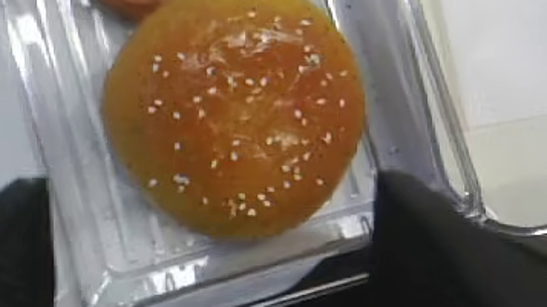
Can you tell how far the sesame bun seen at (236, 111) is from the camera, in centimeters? 23.1
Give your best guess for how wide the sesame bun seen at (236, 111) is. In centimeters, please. 8.3
